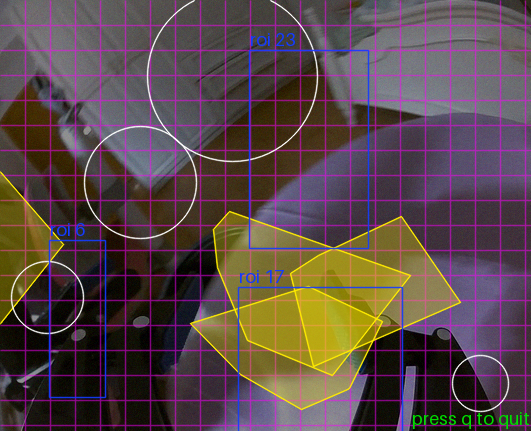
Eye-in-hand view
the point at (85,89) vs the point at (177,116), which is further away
That's the point at (177,116).

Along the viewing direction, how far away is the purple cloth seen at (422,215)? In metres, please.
About 0.163 meters from the camera.

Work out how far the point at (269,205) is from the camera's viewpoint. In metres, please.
The point at (269,205) sits about 0.245 meters away.

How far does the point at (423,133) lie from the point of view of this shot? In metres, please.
Its depth is about 0.206 meters.

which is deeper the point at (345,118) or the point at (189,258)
The point at (345,118) is further.

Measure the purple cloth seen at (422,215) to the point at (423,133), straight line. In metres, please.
Around 0.115 meters, point to point.

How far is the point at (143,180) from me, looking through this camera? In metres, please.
That's 1.730 meters.

